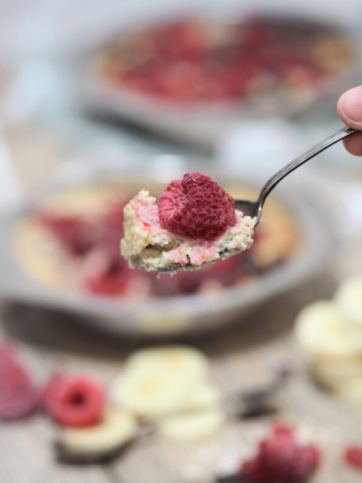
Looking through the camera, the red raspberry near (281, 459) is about 11.9 inches away.
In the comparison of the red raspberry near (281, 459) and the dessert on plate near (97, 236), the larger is the dessert on plate.
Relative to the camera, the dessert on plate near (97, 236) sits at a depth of 15.2 inches.
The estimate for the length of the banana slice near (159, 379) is 1.4 inches.
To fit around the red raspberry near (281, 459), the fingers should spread 0.7 inches.
